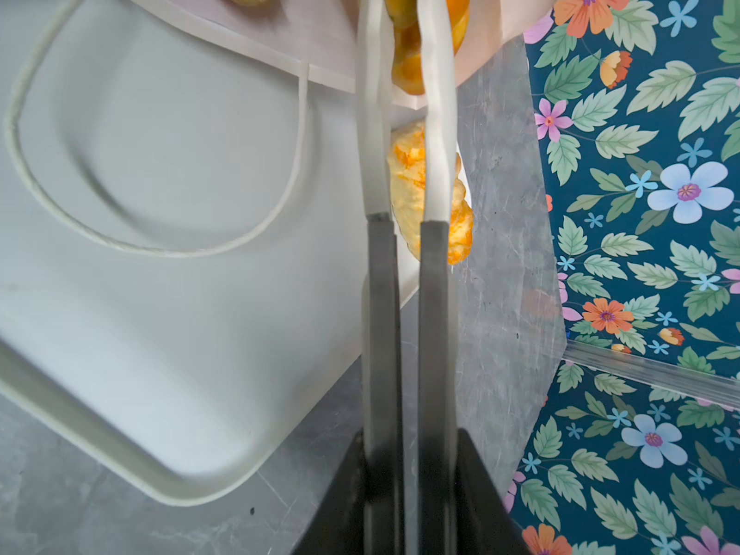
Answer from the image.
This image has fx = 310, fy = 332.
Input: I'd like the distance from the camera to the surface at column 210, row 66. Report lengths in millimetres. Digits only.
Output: 167
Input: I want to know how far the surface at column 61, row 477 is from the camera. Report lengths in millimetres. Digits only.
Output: 155
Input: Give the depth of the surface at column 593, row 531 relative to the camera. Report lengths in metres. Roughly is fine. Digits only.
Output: 0.45
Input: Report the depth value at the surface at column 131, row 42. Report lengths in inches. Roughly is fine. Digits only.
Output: 6
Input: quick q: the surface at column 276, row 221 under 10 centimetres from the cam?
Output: No
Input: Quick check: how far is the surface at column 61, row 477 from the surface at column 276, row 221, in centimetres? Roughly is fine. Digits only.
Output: 14
